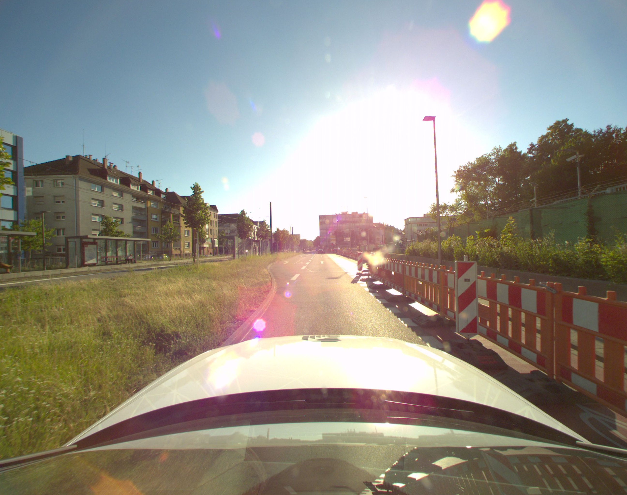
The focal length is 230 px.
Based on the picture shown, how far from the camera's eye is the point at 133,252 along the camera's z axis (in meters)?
27.1

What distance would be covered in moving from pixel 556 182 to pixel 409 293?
32.8m

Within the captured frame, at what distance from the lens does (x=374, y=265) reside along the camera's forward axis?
10483 millimetres

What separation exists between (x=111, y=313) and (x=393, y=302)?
7.00 meters

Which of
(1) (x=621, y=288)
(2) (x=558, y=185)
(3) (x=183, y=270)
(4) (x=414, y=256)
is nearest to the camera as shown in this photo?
(1) (x=621, y=288)

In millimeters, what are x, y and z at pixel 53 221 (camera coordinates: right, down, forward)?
(-44728, -4189, 39667)

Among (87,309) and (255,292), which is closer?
(87,309)

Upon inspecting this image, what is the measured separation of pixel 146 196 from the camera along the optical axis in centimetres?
5458

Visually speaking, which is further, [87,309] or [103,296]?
[103,296]

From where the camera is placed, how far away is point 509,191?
39.4 m

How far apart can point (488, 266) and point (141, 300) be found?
11130 mm

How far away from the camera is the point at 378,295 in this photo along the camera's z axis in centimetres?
758

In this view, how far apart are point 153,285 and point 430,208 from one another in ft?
186

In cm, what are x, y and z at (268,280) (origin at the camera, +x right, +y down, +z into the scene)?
(-225, 152, 1071)

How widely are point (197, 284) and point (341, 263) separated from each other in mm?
16191

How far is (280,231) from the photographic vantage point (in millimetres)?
45987

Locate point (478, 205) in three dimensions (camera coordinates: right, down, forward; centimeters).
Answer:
(3614, -906, 5275)

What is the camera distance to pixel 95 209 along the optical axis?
140 ft

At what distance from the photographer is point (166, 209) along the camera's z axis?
60.0 meters

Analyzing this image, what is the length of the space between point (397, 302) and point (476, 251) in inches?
207

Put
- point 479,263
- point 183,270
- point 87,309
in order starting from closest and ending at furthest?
point 87,309
point 479,263
point 183,270

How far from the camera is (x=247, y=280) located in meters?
10.4

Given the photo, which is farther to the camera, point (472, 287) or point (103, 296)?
point (103, 296)
